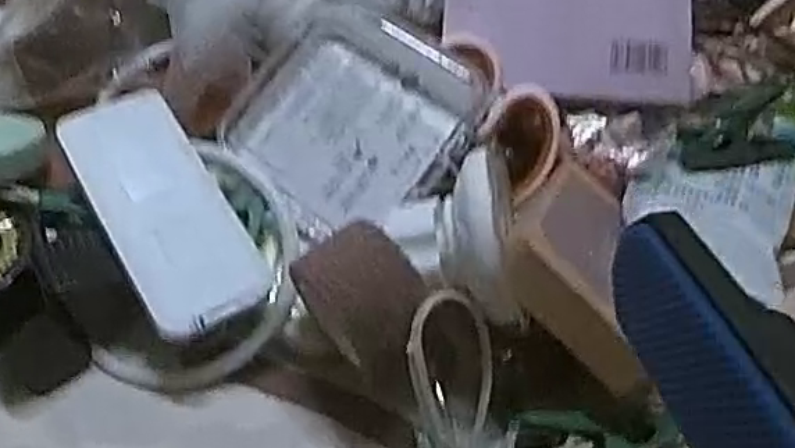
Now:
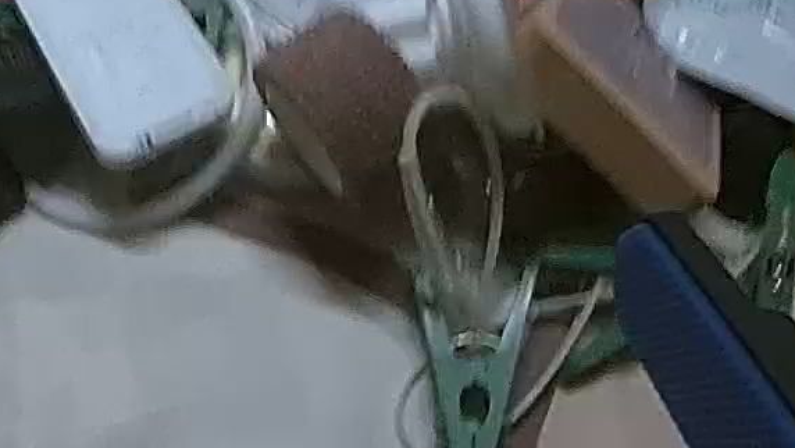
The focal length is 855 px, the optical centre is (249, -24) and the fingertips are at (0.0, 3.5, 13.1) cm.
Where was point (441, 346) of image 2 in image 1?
out of view
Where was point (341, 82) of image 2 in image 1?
[360, 282]
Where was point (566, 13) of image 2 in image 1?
[551, 221]
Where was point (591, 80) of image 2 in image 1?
[568, 282]
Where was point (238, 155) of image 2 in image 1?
[274, 329]
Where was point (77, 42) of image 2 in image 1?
[139, 232]
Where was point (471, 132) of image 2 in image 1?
[467, 320]
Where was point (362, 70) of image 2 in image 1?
[378, 272]
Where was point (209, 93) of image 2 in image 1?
[251, 282]
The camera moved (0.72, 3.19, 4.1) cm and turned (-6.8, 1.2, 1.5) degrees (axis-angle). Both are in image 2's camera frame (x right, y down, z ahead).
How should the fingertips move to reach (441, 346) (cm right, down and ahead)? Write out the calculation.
In image 1: out of view, so can't triangulate
Estimated depth ≈ 18.2 cm
Right of the camera ≈ 4.4 cm
Down from the camera ≈ 8.6 cm
From the fingertips = (right, down, depth) - fingertips = (4.4, 8.6, 18.2) - (0.0, 3.5, 13.1) = (4.4, 5.1, 5.1) cm
Between the fingers? no
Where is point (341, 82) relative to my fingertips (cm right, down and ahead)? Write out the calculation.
In image 1: (360, 282)
Lens distortion: too large to triangulate
Estimated depth ≈ 18.0 cm
Right of the camera = (x - centre x) · depth / focal length = (341 - 249) · 18.0 / 855 = 1.9 cm
Down from the camera = (y - centre y) · depth / focal length = (82 - (-24)) · 18.0 / 855 = 2.2 cm
From the fingertips = (right, down, depth) - fingertips = (1.9, 2.2, 18.0) - (0.0, 3.5, 13.1) = (1.9, -1.3, 4.9) cm
Between the fingers? no
